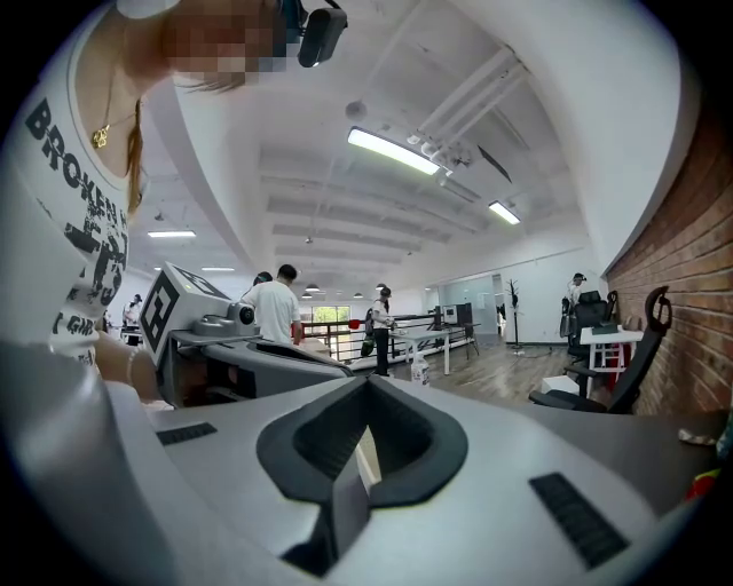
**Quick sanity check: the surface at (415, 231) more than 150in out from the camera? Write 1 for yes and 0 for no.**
1

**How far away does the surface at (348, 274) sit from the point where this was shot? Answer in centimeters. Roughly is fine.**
633

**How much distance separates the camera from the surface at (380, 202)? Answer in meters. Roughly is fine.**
3.33

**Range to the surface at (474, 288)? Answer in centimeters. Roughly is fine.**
493

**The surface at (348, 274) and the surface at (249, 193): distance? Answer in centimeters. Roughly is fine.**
448

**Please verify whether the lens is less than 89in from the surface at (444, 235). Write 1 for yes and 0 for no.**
0

